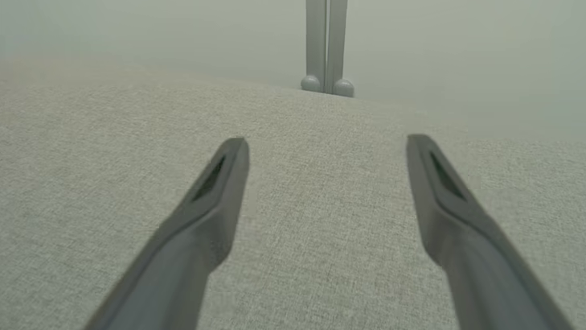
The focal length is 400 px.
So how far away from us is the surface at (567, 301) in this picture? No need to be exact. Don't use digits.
twenty-two centimetres

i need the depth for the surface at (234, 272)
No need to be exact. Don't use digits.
twenty-four centimetres

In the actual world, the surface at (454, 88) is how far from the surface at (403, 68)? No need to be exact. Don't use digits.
ten centimetres

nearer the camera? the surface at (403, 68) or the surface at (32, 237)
the surface at (32, 237)

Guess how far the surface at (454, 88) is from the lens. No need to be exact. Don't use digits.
seventy centimetres

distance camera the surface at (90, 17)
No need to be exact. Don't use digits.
eighty-five centimetres

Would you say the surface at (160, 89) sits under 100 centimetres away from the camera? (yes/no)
yes

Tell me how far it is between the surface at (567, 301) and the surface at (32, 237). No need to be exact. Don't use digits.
thirty-two centimetres

